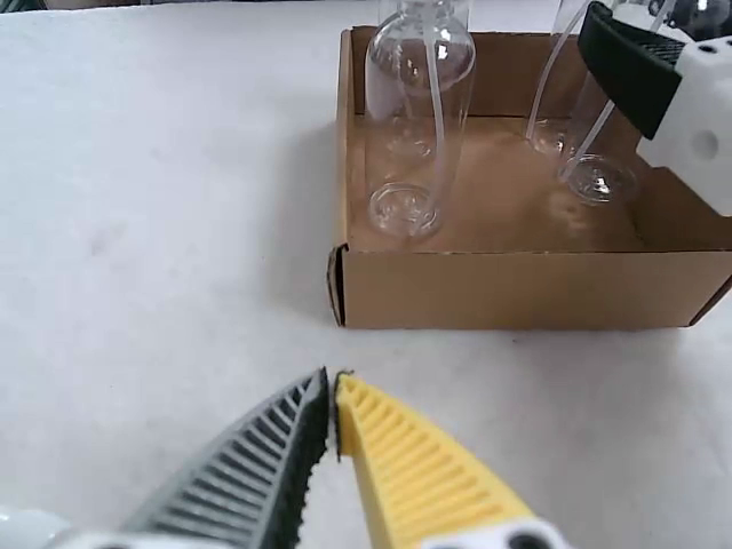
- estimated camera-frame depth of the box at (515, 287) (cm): 22.0
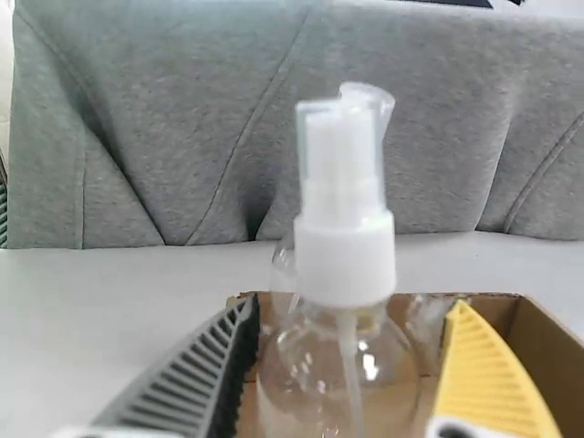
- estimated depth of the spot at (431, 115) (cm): 37.8
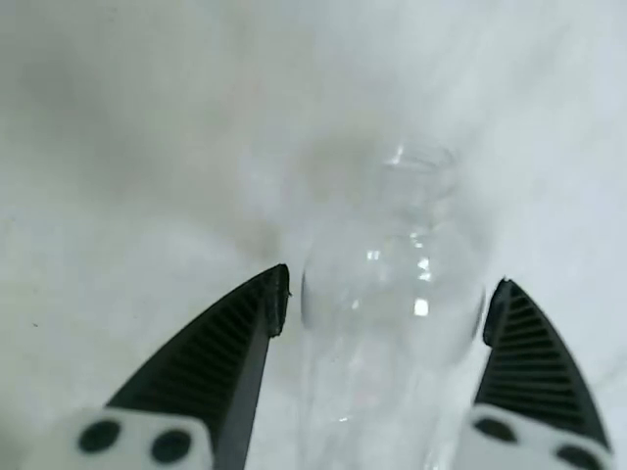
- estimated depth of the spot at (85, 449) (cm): 7.0
